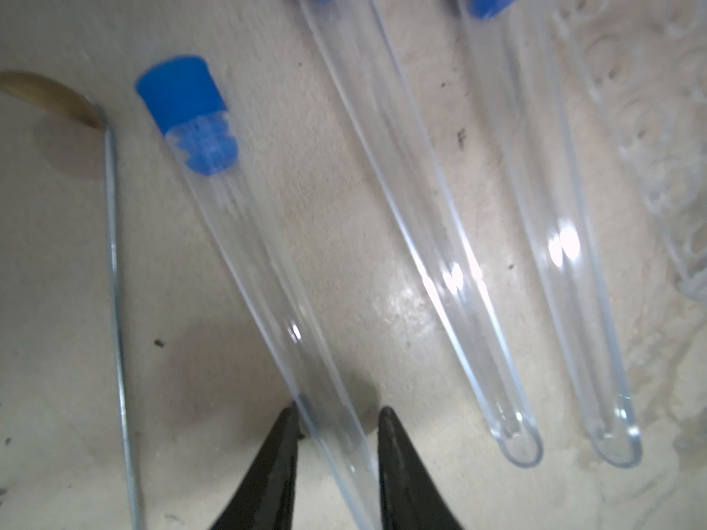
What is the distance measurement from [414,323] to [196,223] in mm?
69

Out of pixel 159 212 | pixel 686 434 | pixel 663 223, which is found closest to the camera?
pixel 159 212

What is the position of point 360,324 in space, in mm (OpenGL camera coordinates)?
(2, -17, -92)

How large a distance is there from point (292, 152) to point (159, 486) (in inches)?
4.32

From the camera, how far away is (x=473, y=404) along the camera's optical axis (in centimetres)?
10.6

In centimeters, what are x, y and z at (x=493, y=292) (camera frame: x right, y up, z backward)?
(4.4, -0.8, -9.6)

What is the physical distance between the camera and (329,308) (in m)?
0.090

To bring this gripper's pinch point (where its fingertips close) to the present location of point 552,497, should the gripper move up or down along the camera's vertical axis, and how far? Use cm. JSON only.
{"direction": "down", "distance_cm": 3.6}

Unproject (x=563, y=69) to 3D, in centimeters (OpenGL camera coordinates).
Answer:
(5.6, 4.9, -8.2)

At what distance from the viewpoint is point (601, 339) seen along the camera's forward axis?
106 millimetres

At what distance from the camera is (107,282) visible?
0.079 metres

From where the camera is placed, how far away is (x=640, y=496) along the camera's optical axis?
0.128 metres

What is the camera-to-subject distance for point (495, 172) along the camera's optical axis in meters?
0.086

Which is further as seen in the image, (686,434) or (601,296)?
(686,434)

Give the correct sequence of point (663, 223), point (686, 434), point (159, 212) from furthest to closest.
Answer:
point (686, 434) > point (663, 223) > point (159, 212)

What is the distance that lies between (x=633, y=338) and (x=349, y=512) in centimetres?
11.5

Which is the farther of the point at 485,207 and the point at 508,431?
the point at 508,431

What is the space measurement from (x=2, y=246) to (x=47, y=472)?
2.69 inches

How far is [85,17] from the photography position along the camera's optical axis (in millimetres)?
64

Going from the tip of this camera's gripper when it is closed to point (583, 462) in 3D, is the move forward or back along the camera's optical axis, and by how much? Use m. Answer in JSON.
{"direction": "forward", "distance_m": 0.024}

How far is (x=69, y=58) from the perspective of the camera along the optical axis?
6.5 centimetres

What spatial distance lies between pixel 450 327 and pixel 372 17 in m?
0.084

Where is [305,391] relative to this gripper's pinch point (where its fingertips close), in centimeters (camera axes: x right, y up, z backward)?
(-1.0, 1.0, 0.0)

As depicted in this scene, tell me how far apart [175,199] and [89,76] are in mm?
32

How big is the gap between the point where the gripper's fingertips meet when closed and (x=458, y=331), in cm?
4.8

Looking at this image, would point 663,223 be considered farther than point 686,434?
No

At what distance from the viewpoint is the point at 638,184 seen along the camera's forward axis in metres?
0.093
